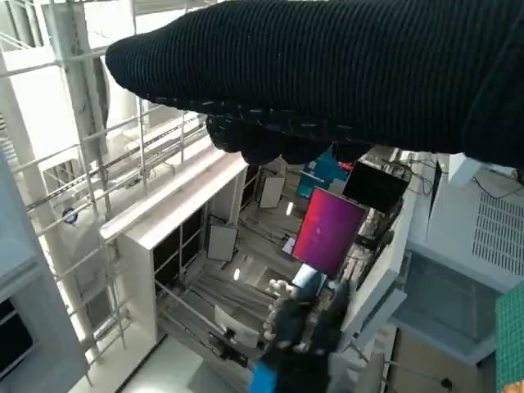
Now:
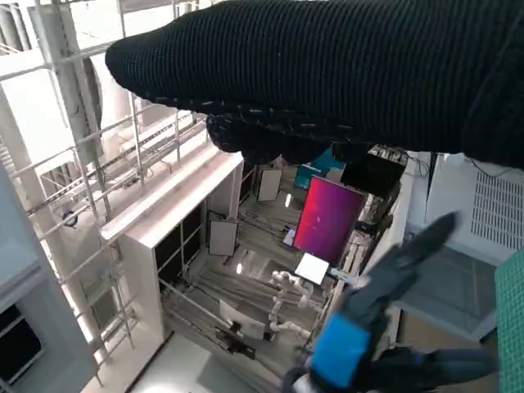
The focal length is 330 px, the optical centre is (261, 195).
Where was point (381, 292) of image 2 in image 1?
moved
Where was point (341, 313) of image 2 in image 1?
moved
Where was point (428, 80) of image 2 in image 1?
on the gripper
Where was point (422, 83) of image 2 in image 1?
on the gripper
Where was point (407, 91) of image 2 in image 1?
on the gripper
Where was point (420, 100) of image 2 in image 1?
on the gripper
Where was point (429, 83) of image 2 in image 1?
on the gripper
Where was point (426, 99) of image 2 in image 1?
on the gripper
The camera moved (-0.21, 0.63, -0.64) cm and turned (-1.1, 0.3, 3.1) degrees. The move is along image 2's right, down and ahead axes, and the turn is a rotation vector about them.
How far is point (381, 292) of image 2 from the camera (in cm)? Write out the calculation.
Match in image 1: it moved, so can't triangulate
Depth by eye ≈ 22.1 cm
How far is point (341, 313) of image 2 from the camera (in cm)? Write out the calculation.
Match in image 1: it moved, so can't triangulate
Depth by eye ≈ 22.7 cm
